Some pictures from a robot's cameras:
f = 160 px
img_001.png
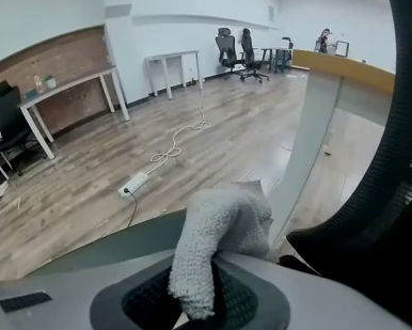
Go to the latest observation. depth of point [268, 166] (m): 1.12
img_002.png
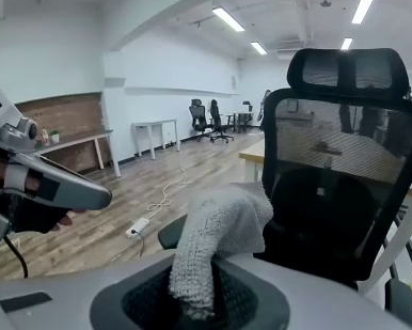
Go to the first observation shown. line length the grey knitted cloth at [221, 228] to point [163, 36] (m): 3.40
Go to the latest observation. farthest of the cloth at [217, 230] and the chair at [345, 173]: chair
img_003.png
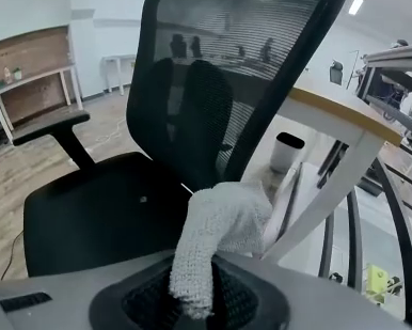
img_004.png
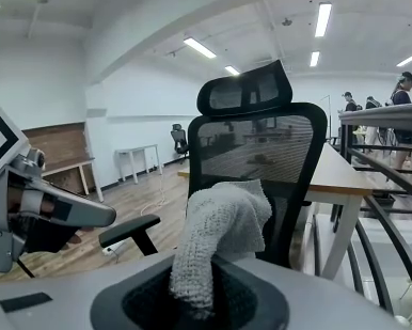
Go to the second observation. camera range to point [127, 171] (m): 2.55
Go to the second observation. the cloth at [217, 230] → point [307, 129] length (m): 0.50
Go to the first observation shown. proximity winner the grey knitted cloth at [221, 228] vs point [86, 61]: grey knitted cloth at [221, 228]
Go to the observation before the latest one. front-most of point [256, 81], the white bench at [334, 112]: point [256, 81]
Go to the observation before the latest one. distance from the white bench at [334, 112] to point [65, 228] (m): 0.64
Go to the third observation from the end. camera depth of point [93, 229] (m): 1.23
